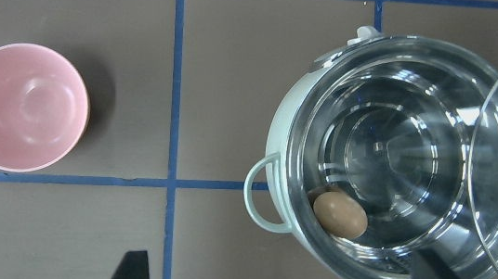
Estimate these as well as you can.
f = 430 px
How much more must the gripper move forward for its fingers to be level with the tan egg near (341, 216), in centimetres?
27.0cm

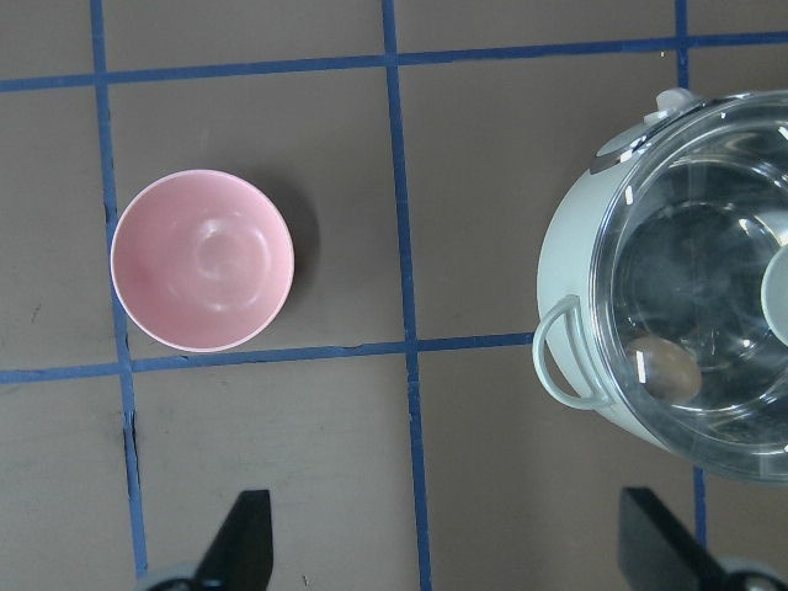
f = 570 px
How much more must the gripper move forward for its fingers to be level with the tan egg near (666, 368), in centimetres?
25.1cm

